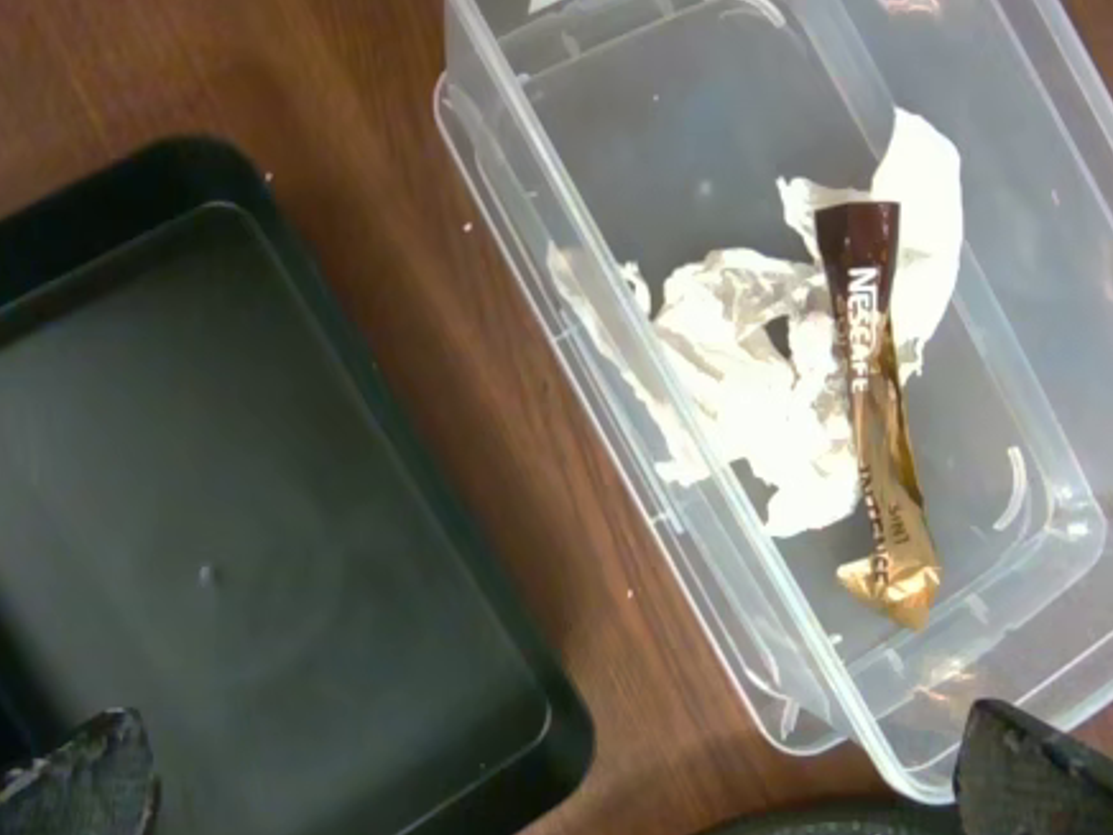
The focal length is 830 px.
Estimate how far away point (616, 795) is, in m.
0.339
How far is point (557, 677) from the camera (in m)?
0.323
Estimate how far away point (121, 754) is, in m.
0.088
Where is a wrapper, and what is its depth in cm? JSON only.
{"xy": [869, 430], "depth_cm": 33.1}
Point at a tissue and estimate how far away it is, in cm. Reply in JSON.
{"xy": [728, 330], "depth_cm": 33.8}
